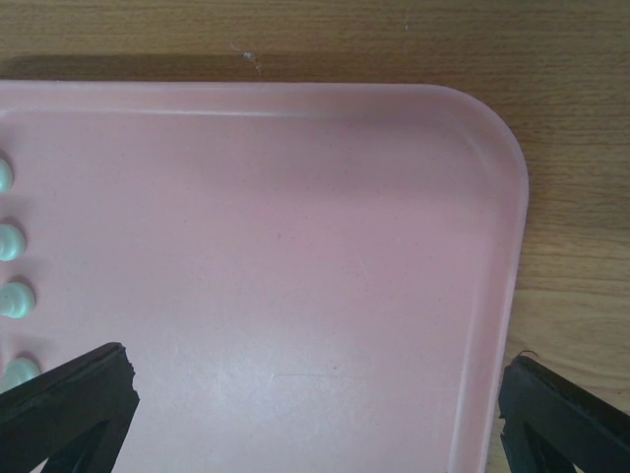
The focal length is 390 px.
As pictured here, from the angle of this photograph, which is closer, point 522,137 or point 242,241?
point 522,137

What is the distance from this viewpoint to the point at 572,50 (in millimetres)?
119

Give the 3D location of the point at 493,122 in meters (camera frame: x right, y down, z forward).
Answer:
(0.054, -0.034, 0.115)

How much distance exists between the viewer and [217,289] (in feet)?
0.507

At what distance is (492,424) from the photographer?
14.8 centimetres

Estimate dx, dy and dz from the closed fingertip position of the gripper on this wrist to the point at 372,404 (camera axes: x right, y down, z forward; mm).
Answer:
(22, 33, 58)

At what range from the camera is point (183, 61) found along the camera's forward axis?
14.0cm

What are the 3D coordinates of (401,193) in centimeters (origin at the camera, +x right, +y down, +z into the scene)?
(3.0, -1.5, 13.5)

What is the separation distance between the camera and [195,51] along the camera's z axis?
0.455 ft

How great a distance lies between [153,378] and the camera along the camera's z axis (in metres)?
0.168

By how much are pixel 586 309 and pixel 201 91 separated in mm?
155

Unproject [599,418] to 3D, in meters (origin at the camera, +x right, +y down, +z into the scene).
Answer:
(0.046, 0.030, 0.062)

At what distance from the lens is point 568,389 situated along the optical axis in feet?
0.236

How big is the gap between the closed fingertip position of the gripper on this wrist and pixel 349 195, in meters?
0.066

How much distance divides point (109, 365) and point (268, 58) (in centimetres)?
10.8

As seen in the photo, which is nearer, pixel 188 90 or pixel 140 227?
pixel 188 90

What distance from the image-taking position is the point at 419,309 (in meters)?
0.143

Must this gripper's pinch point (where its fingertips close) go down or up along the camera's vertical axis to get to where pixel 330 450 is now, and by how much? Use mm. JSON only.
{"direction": "down", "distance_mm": 56}

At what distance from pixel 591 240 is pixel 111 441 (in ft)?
0.497

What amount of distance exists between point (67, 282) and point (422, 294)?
0.149 meters

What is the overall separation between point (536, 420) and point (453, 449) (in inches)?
3.50

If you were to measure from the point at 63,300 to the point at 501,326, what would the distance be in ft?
0.585

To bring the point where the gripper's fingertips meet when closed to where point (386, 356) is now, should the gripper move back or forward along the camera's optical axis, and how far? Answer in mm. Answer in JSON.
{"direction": "forward", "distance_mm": 53}

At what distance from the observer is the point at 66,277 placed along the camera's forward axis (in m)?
0.165
